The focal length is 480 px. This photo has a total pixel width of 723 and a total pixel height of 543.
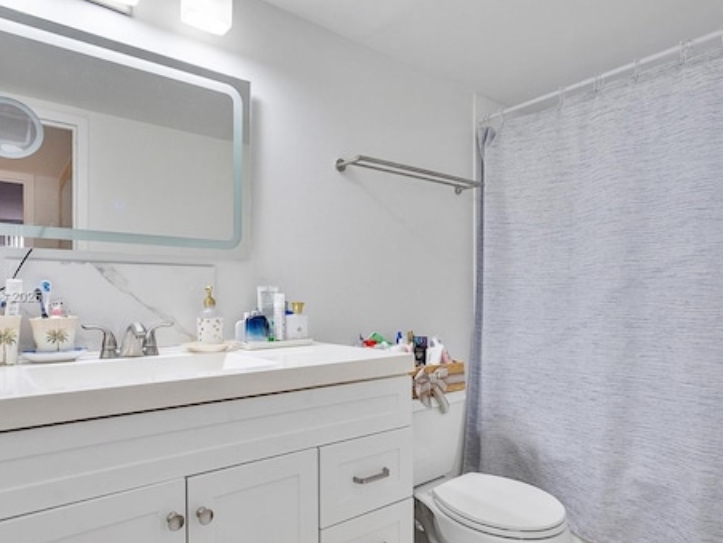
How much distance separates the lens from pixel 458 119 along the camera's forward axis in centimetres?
242

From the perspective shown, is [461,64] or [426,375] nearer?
[426,375]

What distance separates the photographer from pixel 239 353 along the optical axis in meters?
1.47

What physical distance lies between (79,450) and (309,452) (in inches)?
19.3

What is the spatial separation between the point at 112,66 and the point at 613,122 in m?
1.82

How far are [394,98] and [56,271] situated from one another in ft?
4.92

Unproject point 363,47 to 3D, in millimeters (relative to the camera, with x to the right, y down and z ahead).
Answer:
(7, -923, 2051)

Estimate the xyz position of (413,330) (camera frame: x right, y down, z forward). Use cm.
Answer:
(23, 27, 216)

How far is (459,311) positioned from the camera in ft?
7.84

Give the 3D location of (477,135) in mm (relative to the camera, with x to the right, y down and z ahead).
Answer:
(585, -685, 2502)

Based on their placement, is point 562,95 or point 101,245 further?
point 562,95

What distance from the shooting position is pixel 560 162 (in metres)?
2.16

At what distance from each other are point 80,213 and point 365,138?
113 centimetres

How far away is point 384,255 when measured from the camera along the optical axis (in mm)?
2069

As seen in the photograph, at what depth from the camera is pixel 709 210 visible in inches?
67.6

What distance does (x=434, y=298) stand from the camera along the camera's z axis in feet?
7.43

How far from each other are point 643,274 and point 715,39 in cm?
95

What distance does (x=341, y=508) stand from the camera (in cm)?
116

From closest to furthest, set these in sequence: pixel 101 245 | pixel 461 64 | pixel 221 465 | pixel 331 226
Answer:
1. pixel 221 465
2. pixel 101 245
3. pixel 331 226
4. pixel 461 64

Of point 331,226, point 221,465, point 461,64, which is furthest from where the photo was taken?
point 461,64

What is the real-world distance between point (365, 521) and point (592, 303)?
4.35 feet

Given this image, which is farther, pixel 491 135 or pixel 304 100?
pixel 491 135

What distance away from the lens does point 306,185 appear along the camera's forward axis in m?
1.82
